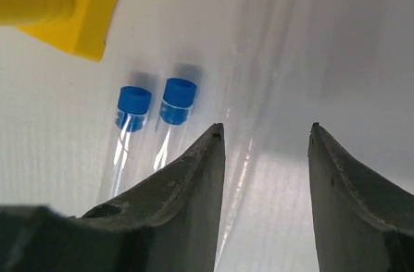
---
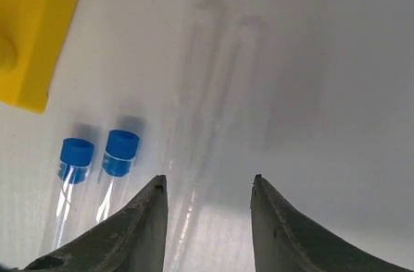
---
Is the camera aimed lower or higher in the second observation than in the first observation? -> higher
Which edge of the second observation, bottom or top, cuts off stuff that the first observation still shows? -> bottom
